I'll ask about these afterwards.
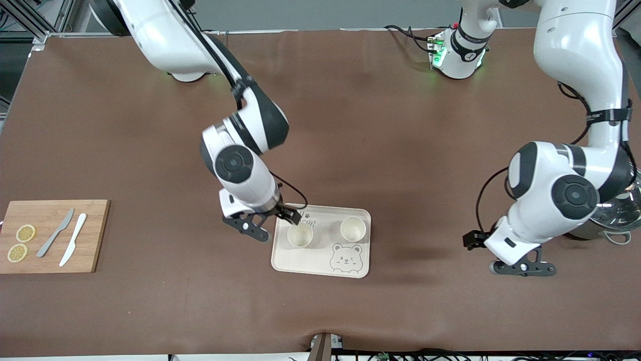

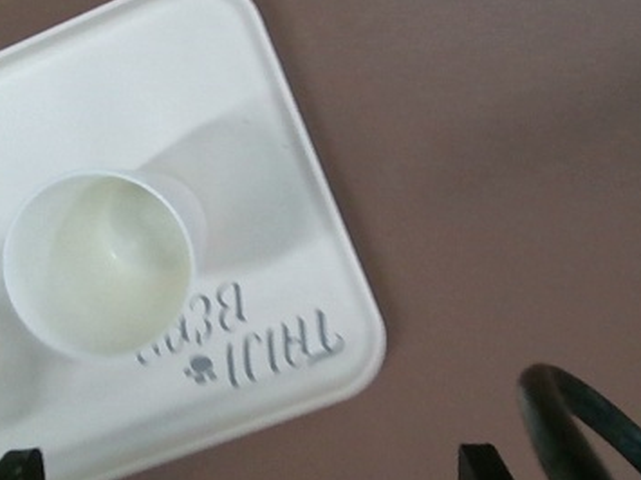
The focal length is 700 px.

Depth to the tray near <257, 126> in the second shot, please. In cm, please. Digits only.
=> 33.7
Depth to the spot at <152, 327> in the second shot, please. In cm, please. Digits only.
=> 30.4
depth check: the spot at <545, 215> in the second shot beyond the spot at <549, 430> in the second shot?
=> Yes
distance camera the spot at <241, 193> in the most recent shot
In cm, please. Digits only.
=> 34.5
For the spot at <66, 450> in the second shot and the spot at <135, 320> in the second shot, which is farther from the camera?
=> spot at <66, 450> in the second shot
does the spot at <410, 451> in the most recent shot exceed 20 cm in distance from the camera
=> Yes
